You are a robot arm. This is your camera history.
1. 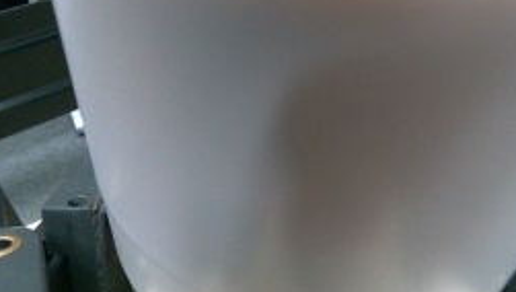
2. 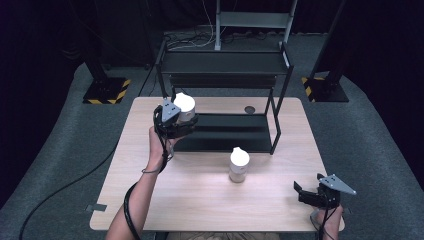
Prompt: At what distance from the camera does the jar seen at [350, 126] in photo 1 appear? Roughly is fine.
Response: 4 cm.

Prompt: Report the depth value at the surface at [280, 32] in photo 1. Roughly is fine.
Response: 4 cm.

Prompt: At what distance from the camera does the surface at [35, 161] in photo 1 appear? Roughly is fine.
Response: 150 cm.

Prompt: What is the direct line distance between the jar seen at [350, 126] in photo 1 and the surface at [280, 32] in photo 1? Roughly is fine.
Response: 1 cm.

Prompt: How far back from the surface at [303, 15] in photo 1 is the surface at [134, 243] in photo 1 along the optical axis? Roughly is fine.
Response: 3 cm.

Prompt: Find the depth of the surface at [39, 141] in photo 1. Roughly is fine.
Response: 160 cm.

